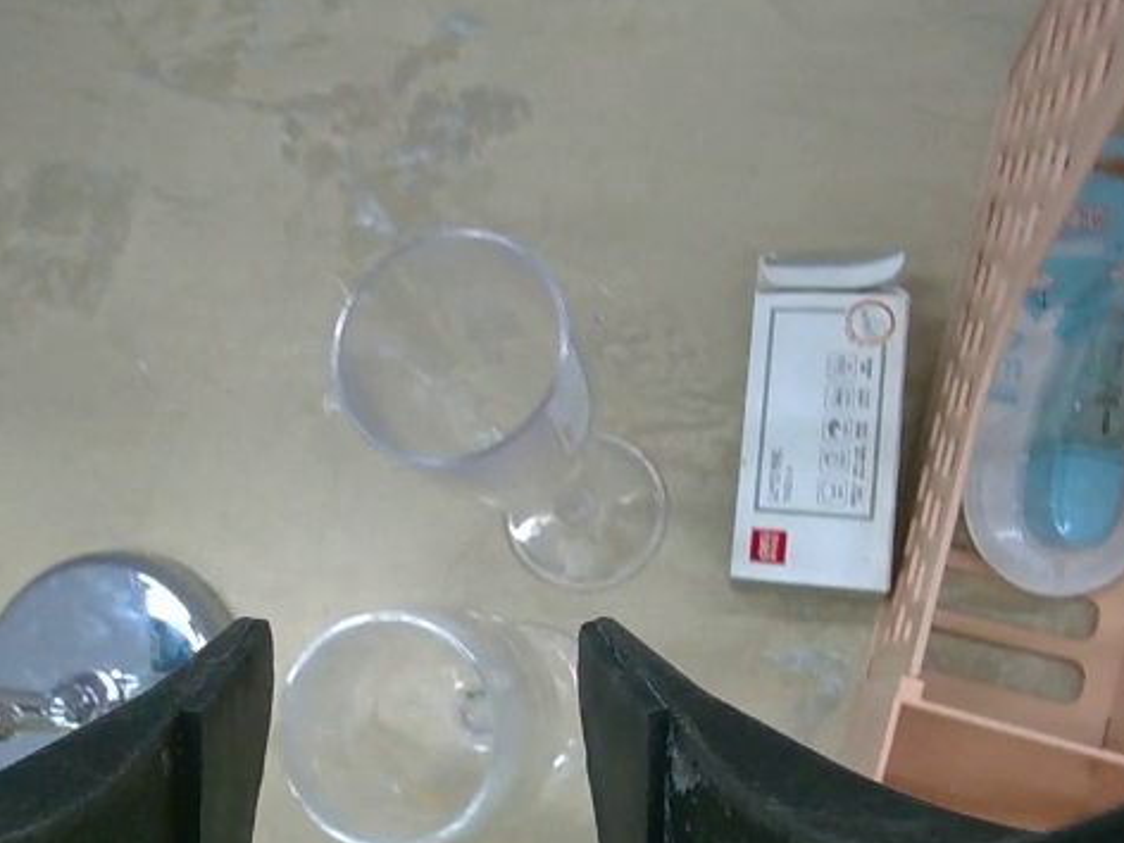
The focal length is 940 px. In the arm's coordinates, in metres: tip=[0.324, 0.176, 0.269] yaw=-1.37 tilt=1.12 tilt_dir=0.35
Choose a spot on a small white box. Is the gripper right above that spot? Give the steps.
Small white box: at (815, 508)
Going straight down, the gripper lands at: (621, 696)
Offset right in the image ≈ 0.078 m
Offset up in the image ≈ 0.064 m
Image right, in the arm's axes = (cos(yaw), sin(yaw)) = (cos(-1.37), sin(-1.37)) = (0.199, -0.980)
Image up, in the arm's axes = (-sin(yaw), cos(yaw)) = (0.980, 0.199)
Move = offset right × image right + offset up × image up = 0.078 × (0.199, -0.980) + 0.064 × (0.980, 0.199) = (0.078, -0.064) m
Target = tip + move = (0.324, 0.176) + (0.078, -0.064) = (0.402, 0.112) m
Distance to move = √(0.078² + (-0.064)²) = 0.101 m
Lined up (within 0.02 m)? 0.101 ≥ 0.02, so no
